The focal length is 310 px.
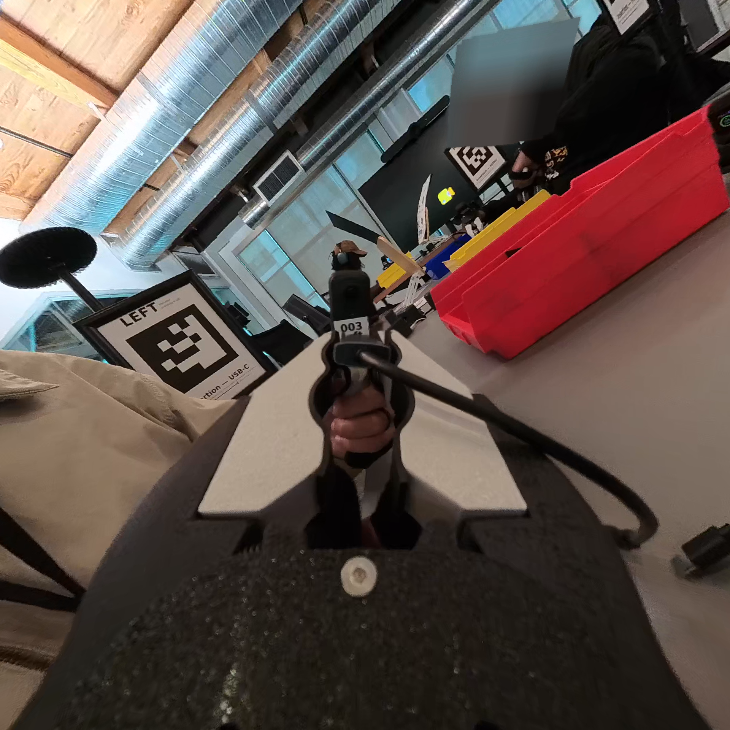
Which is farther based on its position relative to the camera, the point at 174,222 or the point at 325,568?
the point at 174,222

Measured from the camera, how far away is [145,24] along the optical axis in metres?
2.322

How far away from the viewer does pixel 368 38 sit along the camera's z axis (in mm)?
3540

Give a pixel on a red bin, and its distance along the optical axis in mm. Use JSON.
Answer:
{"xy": [573, 276], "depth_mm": 335}

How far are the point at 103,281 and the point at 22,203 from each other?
85.6 cm

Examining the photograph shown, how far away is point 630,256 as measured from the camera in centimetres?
33.0

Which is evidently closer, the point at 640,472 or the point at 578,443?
the point at 640,472

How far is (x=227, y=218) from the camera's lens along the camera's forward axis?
15.260 feet

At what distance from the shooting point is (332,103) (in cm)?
421.4

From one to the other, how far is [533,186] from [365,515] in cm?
127.0

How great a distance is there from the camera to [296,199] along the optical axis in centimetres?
498.2

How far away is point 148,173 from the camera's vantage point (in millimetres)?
2630

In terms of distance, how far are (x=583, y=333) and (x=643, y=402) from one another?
5.16 inches

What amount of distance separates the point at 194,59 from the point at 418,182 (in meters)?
2.290

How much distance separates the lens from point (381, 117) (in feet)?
14.354

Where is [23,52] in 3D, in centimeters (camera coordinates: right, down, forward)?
(-199.4, -182.3, 178.8)

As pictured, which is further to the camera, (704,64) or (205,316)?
(704,64)

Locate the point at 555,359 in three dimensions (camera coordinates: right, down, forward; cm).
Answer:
(19.3, -0.6, 31.0)
